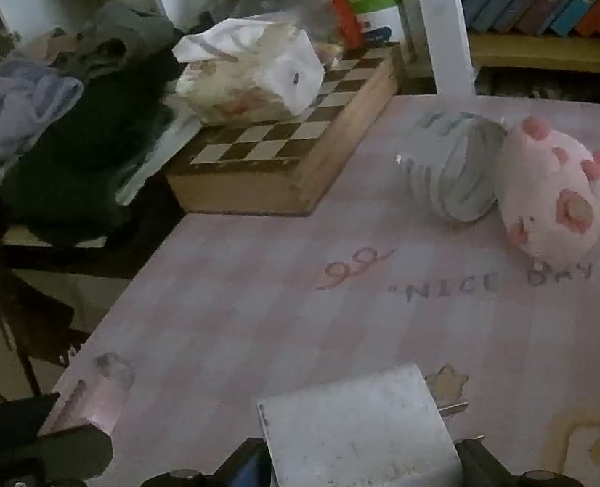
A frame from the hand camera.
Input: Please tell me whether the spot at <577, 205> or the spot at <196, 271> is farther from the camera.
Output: spot at <196, 271>
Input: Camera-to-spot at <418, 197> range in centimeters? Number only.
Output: 38.8
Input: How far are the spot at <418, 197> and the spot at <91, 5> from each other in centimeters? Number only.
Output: 98.1
